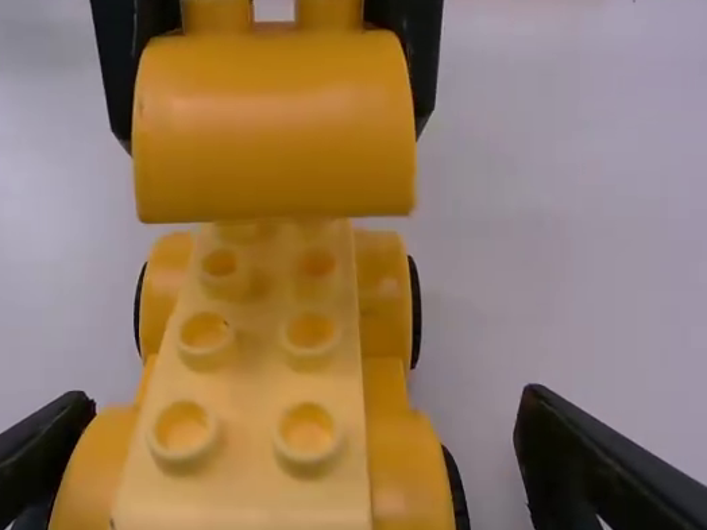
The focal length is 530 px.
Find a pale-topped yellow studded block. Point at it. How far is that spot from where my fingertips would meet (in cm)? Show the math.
Where the fingertips would meet: pixel (306, 418), depth ~ 9.5 cm
Pale-topped yellow studded block: pixel (248, 444), depth ~ 6.4 cm
Ahead = object depth - fingertip depth = 6.4 - 9.5 = -3.1 cm
Right of the fingertips ~ -0.7 cm
Down from the fingertips ~ -0.8 cm
Distance = sqrt(ahead**2 + right**2 + down**2) = sqrt((-3.1)**2 + (-0.7)**2 + (-0.8)**2) = 3.3 cm
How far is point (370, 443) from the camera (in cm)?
7.1
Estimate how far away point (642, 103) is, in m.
0.234
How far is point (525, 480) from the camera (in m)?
0.091
